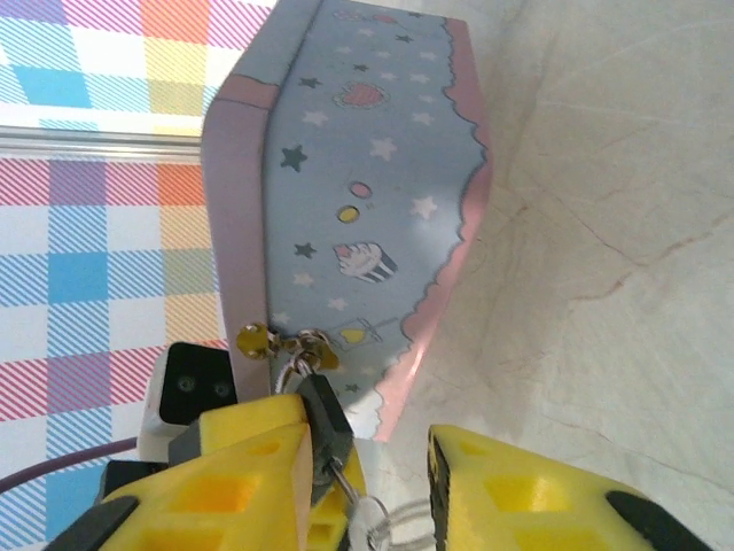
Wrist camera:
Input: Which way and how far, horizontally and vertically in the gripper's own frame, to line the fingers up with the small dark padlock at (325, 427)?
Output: Left by 0.5 inches / down by 1.1 inches
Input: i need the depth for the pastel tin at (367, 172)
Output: 4.6 inches
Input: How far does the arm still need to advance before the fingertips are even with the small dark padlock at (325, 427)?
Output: 1.3 inches
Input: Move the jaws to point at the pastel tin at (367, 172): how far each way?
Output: Left by 0.0 inches / up by 1.8 inches
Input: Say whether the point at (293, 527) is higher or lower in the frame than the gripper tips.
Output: Lower
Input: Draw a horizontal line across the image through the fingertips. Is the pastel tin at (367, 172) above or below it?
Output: Above
